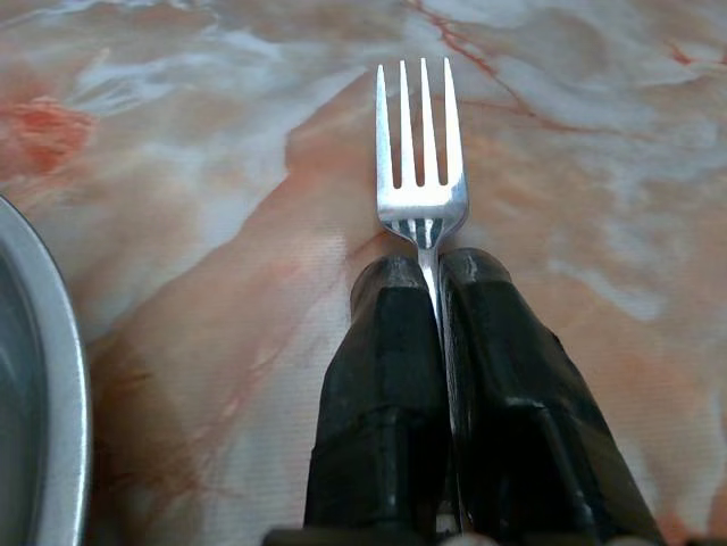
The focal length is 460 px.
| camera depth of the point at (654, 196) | 15 cm |
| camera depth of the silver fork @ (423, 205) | 13 cm |
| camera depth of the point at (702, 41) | 22 cm |
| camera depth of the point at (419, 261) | 12 cm |
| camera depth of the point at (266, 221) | 13 cm |
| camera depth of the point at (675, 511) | 9 cm |
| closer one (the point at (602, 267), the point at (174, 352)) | The point at (174, 352) |
